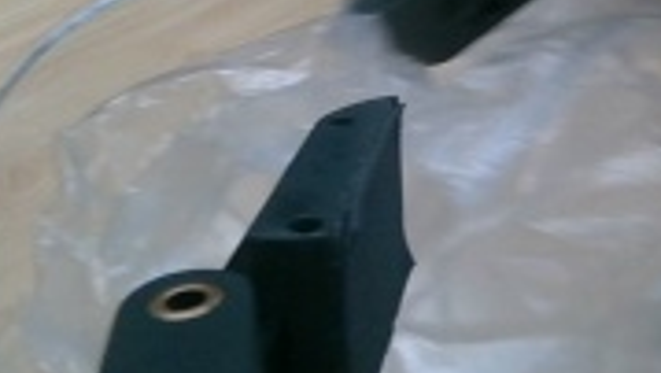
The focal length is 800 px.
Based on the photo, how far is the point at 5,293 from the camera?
338 millimetres

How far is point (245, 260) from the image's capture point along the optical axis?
7.7 cm

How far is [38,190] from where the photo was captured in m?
0.37

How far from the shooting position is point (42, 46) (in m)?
0.44

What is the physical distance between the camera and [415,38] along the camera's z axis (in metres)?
0.17

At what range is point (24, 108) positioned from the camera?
40.9 cm

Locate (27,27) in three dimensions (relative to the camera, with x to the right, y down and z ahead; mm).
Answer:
(-154, -84, 451)

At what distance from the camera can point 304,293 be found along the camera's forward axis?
0.08 m

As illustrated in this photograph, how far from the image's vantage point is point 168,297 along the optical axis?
74 millimetres

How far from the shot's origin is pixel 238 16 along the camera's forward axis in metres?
0.46
